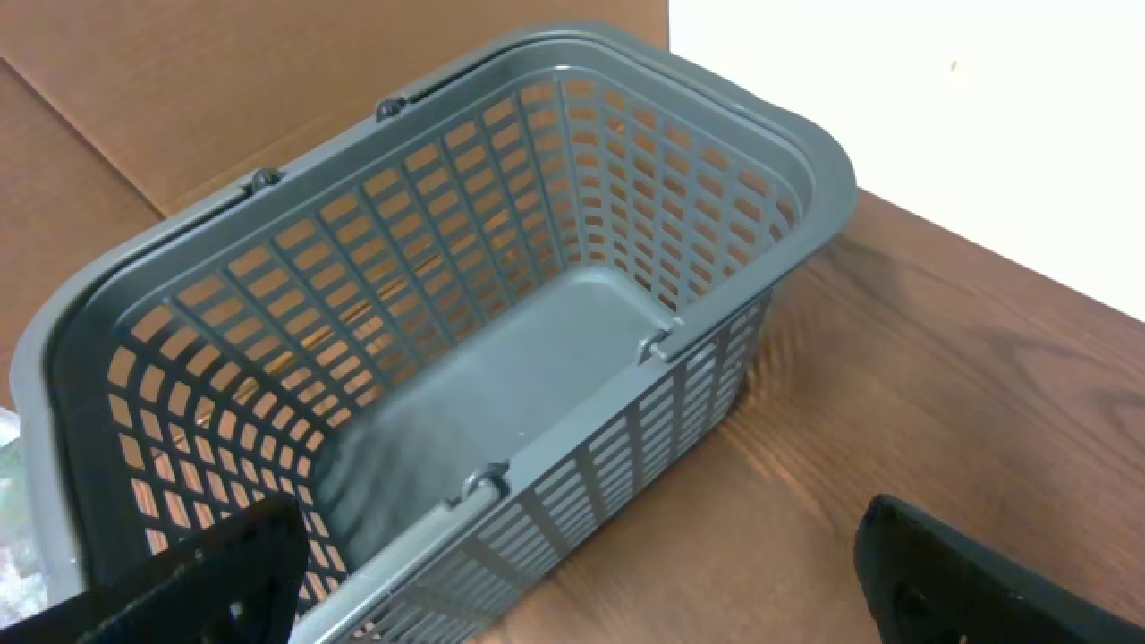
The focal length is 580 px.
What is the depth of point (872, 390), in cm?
52.9
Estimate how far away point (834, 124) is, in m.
0.652
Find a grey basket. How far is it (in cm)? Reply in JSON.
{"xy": [786, 133], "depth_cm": 33.7}
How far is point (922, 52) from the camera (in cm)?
53.1
